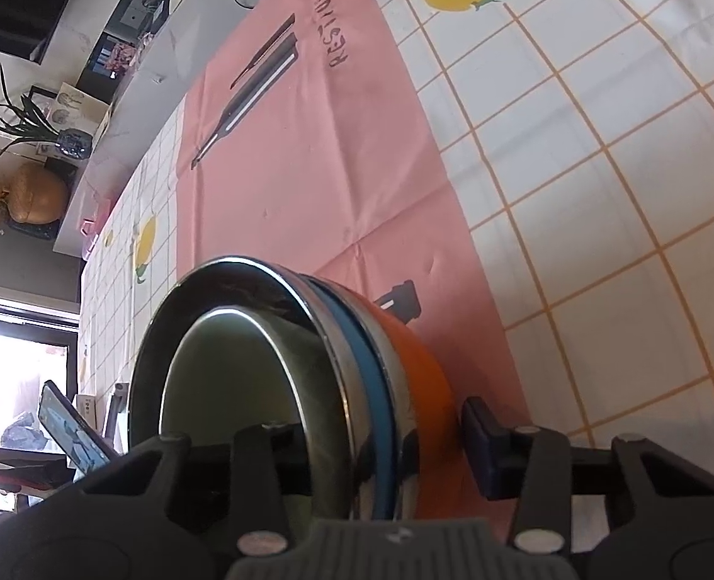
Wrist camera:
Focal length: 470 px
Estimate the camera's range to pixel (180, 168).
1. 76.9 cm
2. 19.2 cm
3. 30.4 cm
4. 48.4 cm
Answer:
4
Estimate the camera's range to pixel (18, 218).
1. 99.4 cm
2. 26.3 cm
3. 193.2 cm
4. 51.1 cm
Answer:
3
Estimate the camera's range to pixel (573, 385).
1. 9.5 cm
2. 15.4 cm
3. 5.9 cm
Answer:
2
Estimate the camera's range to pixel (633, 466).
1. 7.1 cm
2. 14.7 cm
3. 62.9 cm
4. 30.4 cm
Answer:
1
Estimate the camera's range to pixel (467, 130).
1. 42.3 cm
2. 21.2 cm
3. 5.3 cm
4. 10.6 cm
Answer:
2
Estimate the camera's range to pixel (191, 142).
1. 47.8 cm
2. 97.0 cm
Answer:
1
